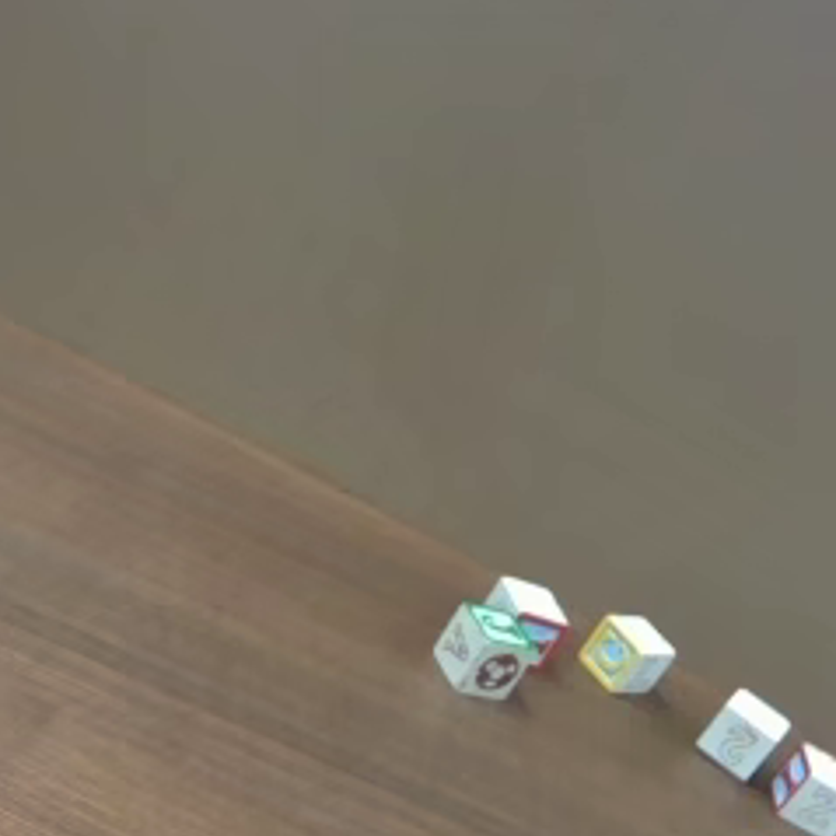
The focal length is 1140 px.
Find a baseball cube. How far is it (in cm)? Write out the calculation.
Position in the image: (624, 652)
Endpoints: (598, 626), (657, 685)
Span in the image = sqrt((657 - 598)^2 + (685 - 626)^2) = 83 px
True span ≈ 4.2 cm
Distance = focal length * true span / span in the image = 1140 * 4.2 / 83 = 57.7 cm
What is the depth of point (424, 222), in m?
0.57
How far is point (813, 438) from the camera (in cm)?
58.8
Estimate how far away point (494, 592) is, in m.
0.56
